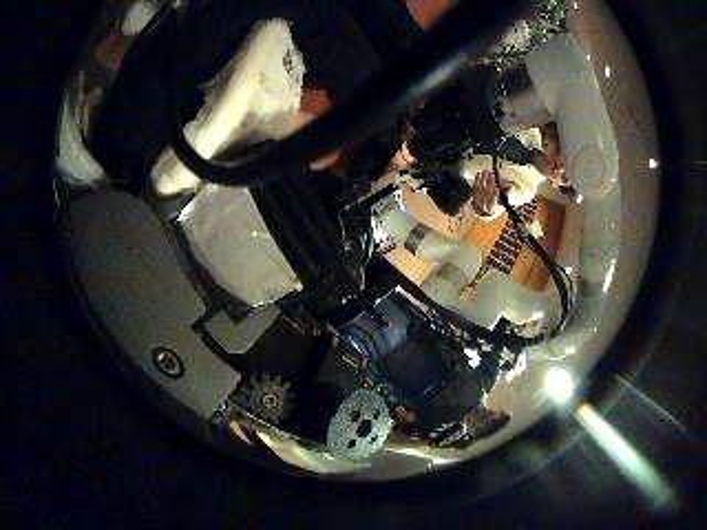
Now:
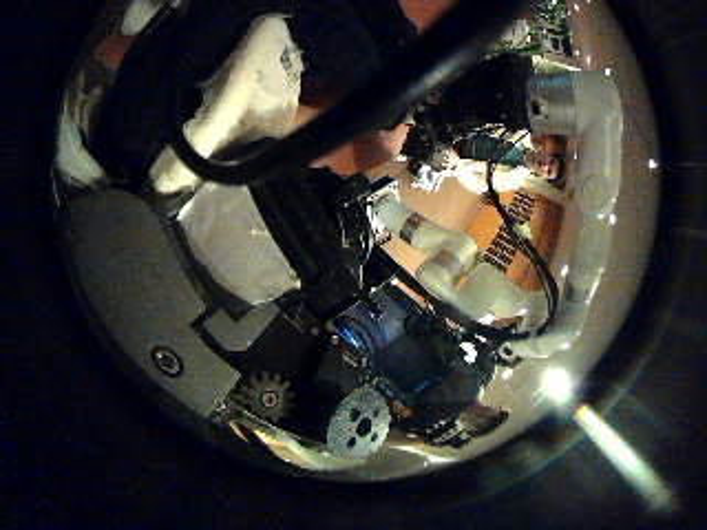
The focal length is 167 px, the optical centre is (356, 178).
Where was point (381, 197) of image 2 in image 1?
[385, 206]
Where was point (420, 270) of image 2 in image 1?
[426, 284]
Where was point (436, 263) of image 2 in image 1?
[442, 278]
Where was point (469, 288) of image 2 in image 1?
[475, 302]
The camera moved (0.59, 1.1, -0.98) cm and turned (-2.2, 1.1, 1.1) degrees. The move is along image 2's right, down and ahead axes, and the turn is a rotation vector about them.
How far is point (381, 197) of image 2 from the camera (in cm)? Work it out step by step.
Match in image 1: (385, 206)
Lens distortion: small
Corrected for the turn = (385, 206) rotated by (2.2, -1.1, -1.1) degrees = (382, 199)
Parallax in y = 199 - 197 = 2 px, too small to triangulate
Estimated depth ≈ 53.3 cm
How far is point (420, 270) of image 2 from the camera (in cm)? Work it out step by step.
Match in image 1: (426, 284)
Lens distortion: too large to triangulate
Estimated depth ≈ 33.1 cm
